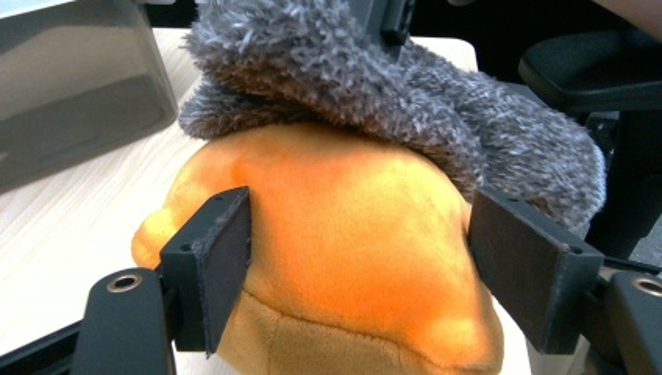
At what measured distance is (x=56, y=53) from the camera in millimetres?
229

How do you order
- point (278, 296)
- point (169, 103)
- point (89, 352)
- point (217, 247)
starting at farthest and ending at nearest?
1. point (169, 103)
2. point (278, 296)
3. point (217, 247)
4. point (89, 352)

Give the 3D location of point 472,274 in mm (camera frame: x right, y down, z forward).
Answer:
(35, 21, 84)

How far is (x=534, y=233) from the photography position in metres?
0.067

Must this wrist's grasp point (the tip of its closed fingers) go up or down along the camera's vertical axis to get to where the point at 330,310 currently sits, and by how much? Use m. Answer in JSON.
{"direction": "down", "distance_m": 0.027}

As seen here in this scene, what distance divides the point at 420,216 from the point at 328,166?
0.029 m

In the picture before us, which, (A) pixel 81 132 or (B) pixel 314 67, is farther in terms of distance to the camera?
(A) pixel 81 132

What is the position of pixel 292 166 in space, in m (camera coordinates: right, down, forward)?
(-0.011, -0.006, 0.100)

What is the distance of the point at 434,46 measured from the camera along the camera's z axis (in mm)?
390

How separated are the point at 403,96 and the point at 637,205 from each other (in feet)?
1.327

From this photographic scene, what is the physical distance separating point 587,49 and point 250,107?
31.5 centimetres

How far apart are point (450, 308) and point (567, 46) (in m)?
0.317

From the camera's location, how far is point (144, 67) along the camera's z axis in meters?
0.271

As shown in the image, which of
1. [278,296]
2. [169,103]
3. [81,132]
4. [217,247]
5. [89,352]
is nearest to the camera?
[89,352]

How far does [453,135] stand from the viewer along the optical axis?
0.109 m

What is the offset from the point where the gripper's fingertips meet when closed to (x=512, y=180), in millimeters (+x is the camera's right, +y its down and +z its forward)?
(59, -10, 14)

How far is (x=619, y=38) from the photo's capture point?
292mm

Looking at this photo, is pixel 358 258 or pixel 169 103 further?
pixel 169 103

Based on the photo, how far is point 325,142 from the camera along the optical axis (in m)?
0.101

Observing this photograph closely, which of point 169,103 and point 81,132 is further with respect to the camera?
point 169,103

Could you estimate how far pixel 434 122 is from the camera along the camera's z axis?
0.104m

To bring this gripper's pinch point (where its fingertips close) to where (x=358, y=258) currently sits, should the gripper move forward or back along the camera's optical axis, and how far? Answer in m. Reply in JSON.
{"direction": "back", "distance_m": 0.021}

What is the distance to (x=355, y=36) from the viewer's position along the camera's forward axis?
0.280 ft

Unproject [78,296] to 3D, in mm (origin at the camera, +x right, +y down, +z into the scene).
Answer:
(-156, 67, 207)

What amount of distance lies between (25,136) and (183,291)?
0.917 ft

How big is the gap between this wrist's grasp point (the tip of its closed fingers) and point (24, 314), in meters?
0.222
